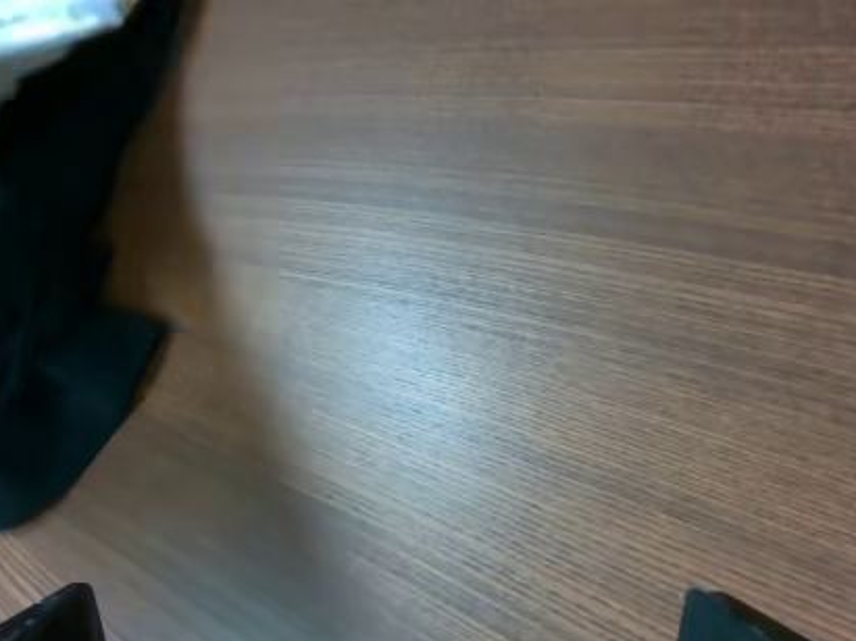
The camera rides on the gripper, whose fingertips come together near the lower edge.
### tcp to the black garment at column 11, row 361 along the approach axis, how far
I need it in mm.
The along-axis distance from the fingertips to the black garment at column 11, row 361 works out to 309 millimetres.

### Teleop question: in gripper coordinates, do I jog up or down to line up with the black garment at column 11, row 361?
In the gripper frame, the vertical direction toward the black garment at column 11, row 361 is down.

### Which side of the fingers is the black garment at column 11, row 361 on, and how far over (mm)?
Centering the tool tip on the black garment at column 11, row 361 calls for a sideways translation of 247 millimetres left.

